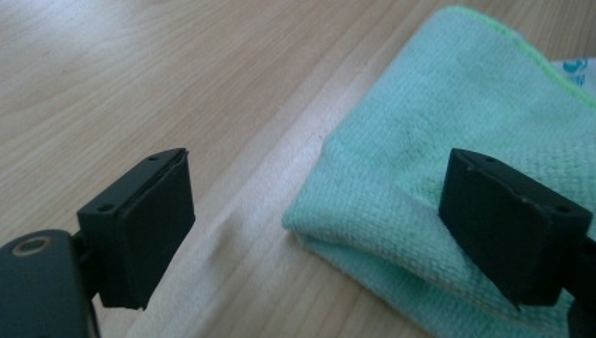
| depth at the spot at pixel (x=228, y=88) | 15.2 centimeters |
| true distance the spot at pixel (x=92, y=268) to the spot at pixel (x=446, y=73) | 12.4 centimeters |
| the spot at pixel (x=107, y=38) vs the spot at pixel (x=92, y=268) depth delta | 10.3 centimeters |
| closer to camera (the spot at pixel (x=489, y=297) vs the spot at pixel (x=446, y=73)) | the spot at pixel (x=489, y=297) |
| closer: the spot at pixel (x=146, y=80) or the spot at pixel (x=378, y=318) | the spot at pixel (x=378, y=318) |
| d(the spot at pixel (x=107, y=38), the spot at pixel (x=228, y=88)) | 7.8 centimeters |
